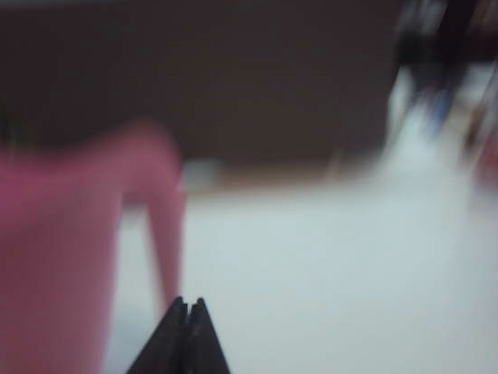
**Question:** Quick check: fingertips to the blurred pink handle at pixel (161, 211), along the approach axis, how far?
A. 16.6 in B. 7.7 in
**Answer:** B

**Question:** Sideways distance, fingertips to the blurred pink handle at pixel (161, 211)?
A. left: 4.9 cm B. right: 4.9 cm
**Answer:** A

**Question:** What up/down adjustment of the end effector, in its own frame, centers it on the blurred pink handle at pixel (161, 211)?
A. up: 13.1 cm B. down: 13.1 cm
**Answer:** B

